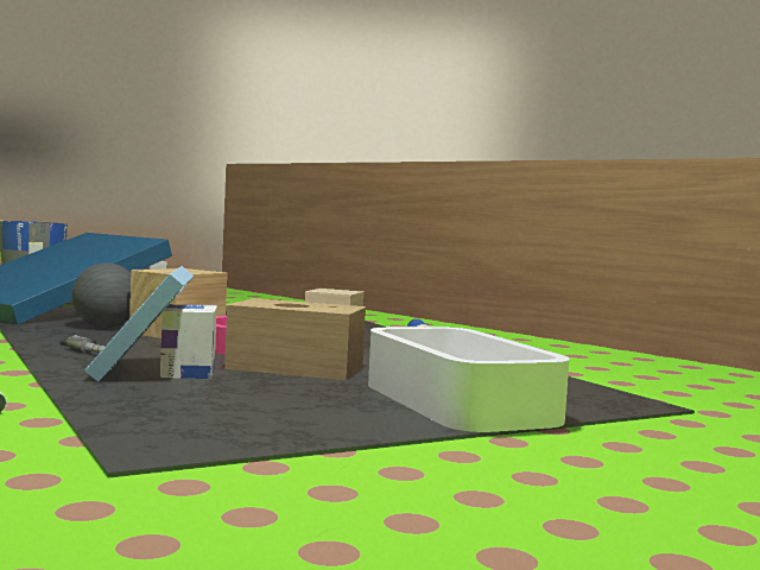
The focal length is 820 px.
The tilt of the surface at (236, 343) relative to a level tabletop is 90 degrees.
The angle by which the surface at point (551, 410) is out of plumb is 0 degrees.
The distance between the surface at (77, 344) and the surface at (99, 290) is 129 millimeters.
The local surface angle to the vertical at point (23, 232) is 2 degrees.
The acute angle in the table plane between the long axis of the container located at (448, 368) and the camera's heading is 24 degrees.
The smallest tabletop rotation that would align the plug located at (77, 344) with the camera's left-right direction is 40 degrees.
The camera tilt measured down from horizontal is 5 degrees.
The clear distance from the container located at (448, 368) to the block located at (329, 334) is 20 millimeters.
